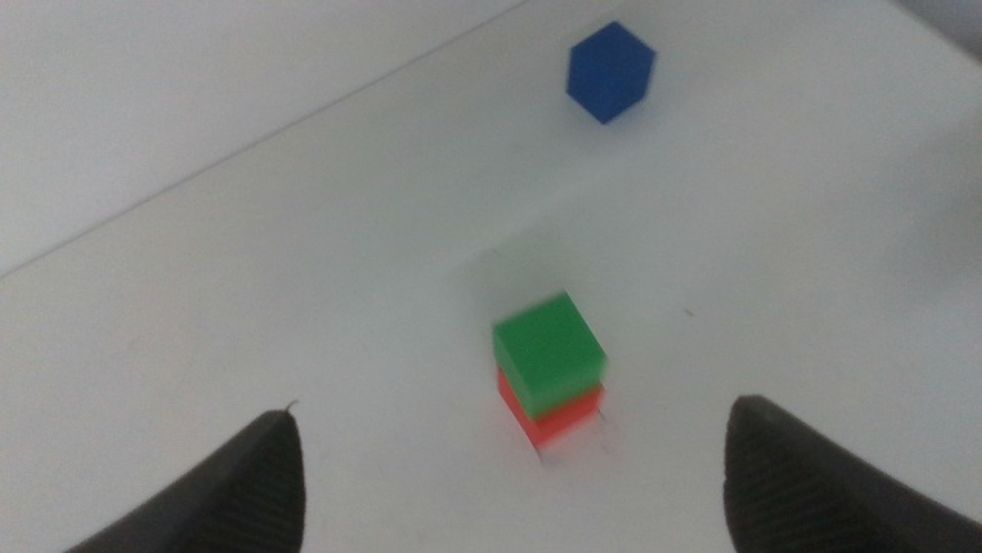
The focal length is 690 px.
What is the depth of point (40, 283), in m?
0.56
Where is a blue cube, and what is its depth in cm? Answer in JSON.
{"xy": [611, 71], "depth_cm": 57.4}
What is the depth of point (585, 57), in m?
0.58
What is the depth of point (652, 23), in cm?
67.3
